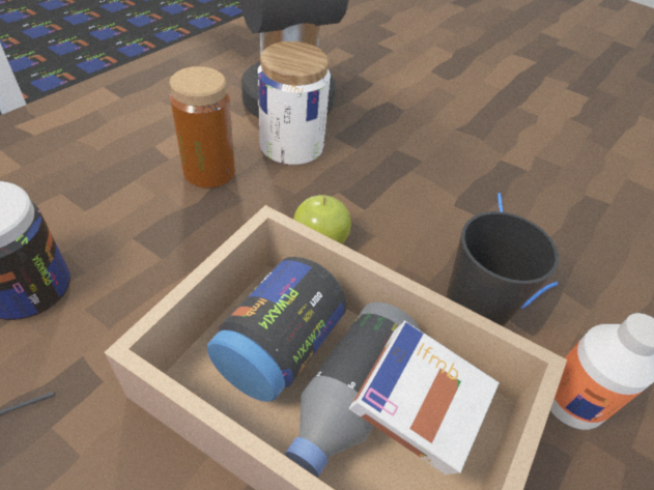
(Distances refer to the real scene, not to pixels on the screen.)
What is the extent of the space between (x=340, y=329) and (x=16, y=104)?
1547 mm

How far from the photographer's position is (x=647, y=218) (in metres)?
0.638

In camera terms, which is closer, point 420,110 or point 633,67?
point 420,110

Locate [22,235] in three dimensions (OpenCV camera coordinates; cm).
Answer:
(-25.4, -0.7, 41.3)

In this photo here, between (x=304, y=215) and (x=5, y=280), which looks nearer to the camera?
(x=5, y=280)

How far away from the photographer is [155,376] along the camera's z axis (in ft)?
1.168

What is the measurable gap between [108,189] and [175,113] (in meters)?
0.135

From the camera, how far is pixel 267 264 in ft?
1.725

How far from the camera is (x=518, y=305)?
43.2 cm

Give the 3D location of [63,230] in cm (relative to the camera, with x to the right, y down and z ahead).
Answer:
(-28.8, -1.5, 54.3)

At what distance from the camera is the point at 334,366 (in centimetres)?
39.1

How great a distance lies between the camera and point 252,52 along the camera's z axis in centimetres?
84.2

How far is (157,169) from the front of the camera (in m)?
0.623

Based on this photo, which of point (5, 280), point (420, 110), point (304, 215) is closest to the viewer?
point (5, 280)

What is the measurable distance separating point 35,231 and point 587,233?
59.7 cm

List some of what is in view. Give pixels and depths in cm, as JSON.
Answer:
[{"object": "jar", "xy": [292, 102], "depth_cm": 57.7}, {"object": "bottle", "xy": [608, 370], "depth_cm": 37.8}]

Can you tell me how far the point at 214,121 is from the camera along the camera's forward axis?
0.538 metres

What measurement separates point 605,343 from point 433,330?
0.136 m
